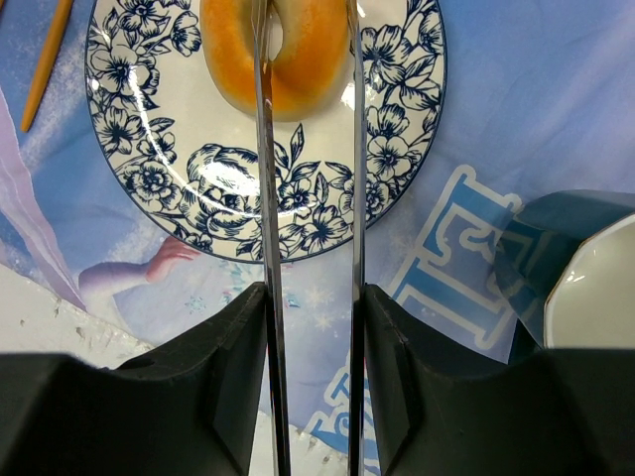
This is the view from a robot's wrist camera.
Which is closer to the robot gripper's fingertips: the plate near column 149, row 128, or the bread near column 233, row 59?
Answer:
the bread
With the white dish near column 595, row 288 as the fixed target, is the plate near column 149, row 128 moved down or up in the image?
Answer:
down
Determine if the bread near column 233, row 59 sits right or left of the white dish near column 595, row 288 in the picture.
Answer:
left
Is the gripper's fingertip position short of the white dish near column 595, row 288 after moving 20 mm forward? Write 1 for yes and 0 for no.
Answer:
1
